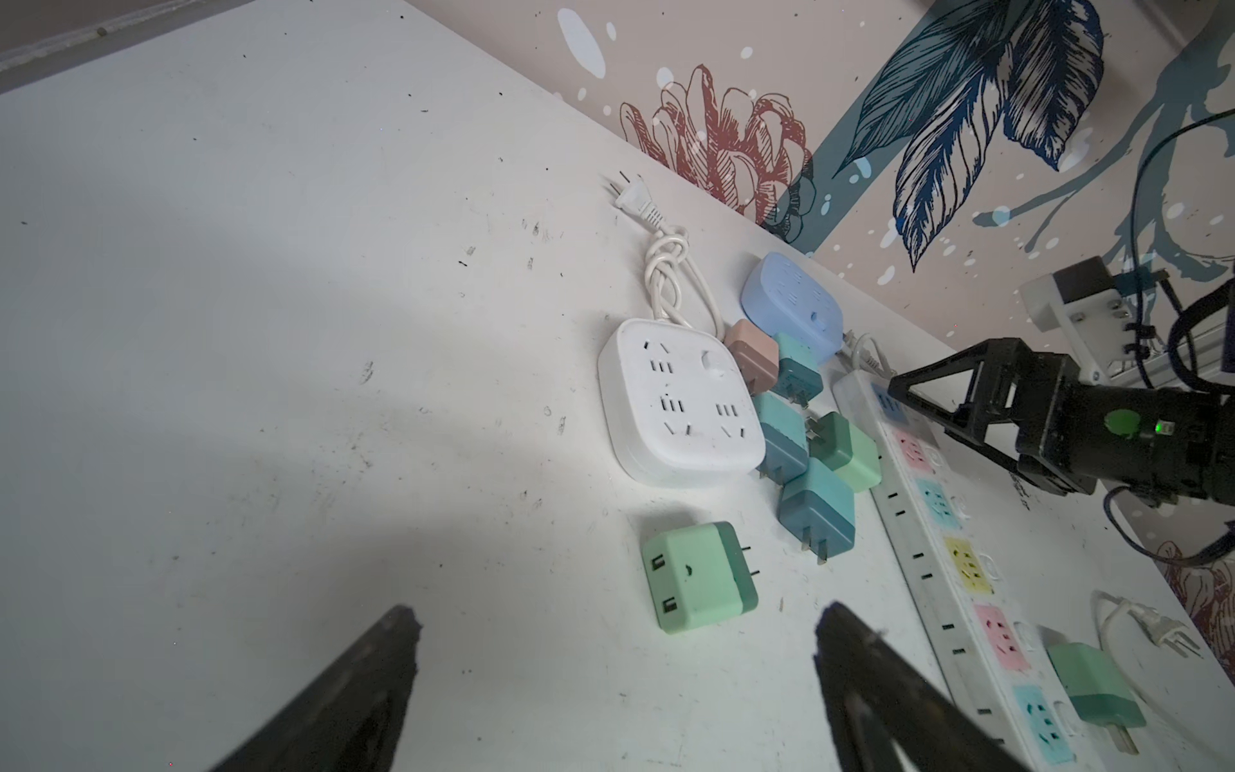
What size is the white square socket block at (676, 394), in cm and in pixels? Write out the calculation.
True span: about 9.9 cm
Edges: (658, 322), (699, 486)
Span in the image = sqrt((699 - 658)^2 + (486 - 322)^2) = 169 px
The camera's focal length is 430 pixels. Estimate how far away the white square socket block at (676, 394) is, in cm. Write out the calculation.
Depth = focal length * true span / span in the image = 430 * 9.9 / 169 = 25.2 cm
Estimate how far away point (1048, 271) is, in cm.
58.5
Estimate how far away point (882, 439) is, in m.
0.35
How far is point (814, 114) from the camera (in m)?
0.48
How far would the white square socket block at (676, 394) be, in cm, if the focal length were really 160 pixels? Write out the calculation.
Depth = focal length * true span / span in the image = 160 * 9.9 / 169 = 9.4 cm
